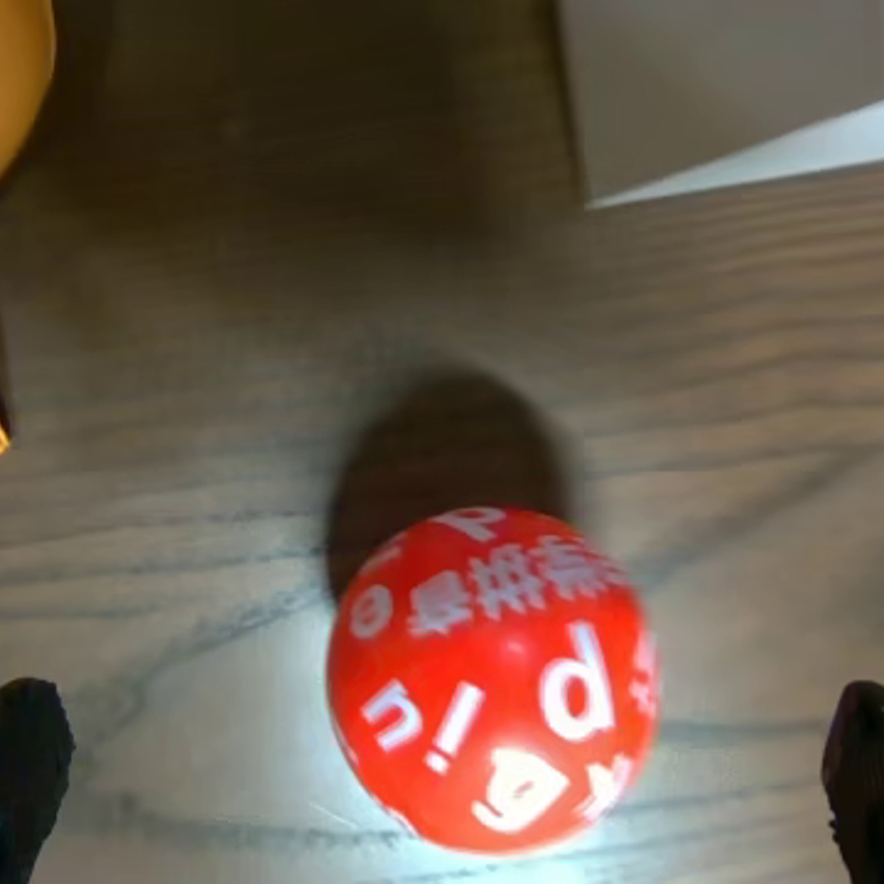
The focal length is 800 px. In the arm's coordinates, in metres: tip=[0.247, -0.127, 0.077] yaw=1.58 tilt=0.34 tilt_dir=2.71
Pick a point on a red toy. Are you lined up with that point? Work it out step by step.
Red toy: pixel (489, 647)
Spot straight below the gripper: (392, 610)
Gap right in the picture ≈ 0.015 m
Gap up in the picture ≈ -0.003 m
Picture right, in the arm's axes = (cos(yaw), sin(yaw)) = (cos(1.58), sin(1.58)) = (-0.009, 1.000)
Picture up, in the arm's axes = (-sin(yaw), cos(yaw)) = (-1.000, -0.009)
Move = gap right * picture right + gap up * picture up = 0.015 * (-0.009, 1.000) + (-0.003) * (-1.000, -0.009) = (0.003, 0.015) m
Target = tip + move = (0.247, -0.127) + (0.003, 0.015) = (0.250, -0.112) m
Distance to move = sqrt(0.003^2 + 0.015^2) = 0.015 m
Lined up (within 0.02 m)? 0.015 < 0.02, so yes
